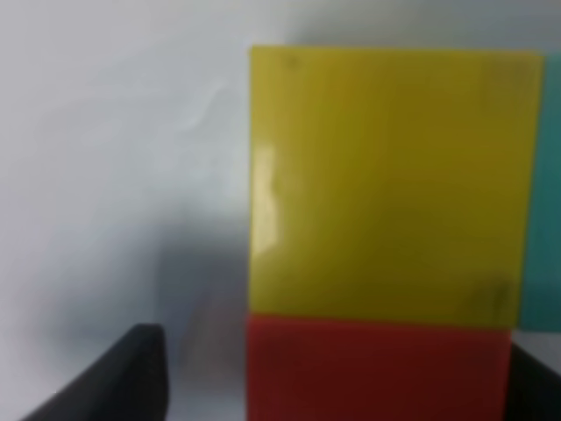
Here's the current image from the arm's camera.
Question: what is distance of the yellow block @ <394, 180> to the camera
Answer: Roughly 74 mm.

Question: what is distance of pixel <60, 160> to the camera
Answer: Roughly 115 mm.

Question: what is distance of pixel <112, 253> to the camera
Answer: Roughly 119 mm.

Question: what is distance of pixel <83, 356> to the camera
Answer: Roughly 124 mm.

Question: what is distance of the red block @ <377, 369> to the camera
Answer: Roughly 82 mm.

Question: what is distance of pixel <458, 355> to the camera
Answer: Roughly 80 mm.

